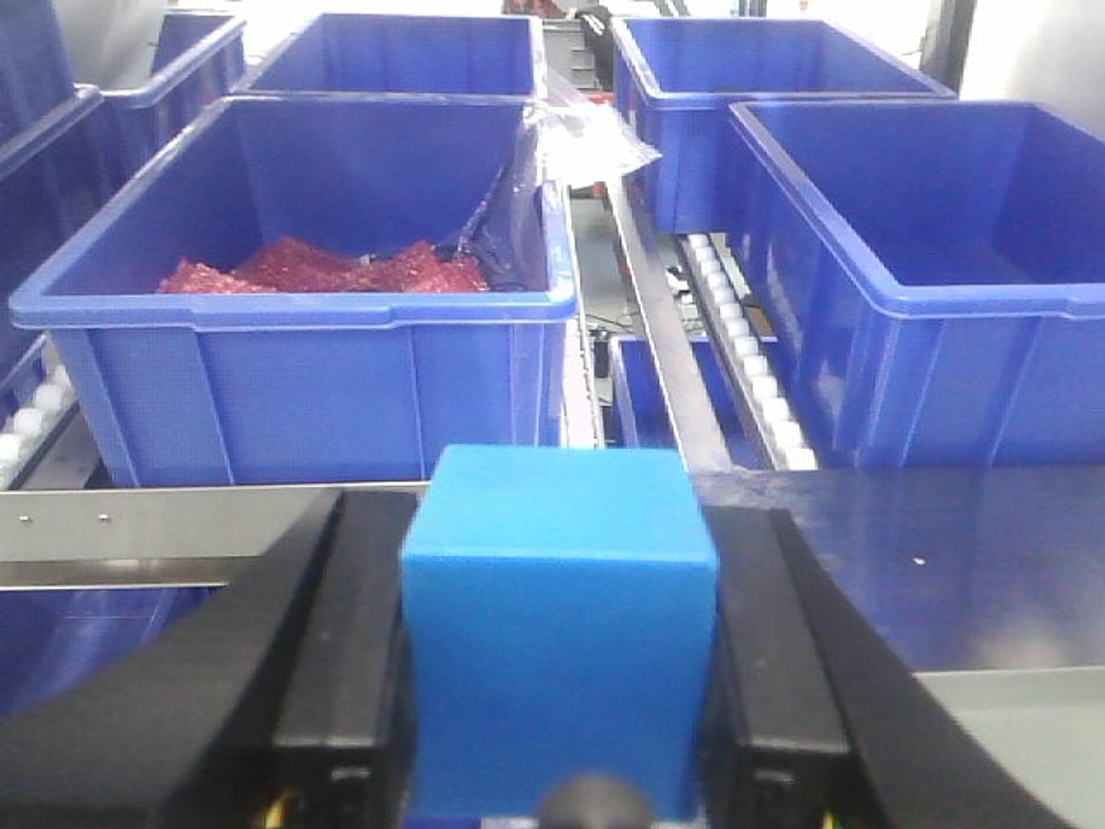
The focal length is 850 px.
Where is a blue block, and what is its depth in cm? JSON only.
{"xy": [561, 565], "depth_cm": 9.0}
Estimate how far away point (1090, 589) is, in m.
0.508
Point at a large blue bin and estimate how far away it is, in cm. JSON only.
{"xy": [919, 242], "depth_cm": 100.3}
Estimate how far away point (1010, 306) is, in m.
0.563
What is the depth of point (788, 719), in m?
0.080
